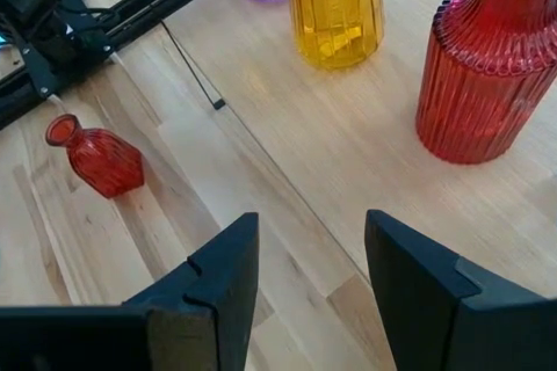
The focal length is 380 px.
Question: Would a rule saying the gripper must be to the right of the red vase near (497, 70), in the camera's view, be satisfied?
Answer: no

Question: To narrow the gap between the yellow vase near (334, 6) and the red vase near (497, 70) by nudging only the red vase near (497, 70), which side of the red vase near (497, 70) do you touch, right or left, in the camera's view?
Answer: right

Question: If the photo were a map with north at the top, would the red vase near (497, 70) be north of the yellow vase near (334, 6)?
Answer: no

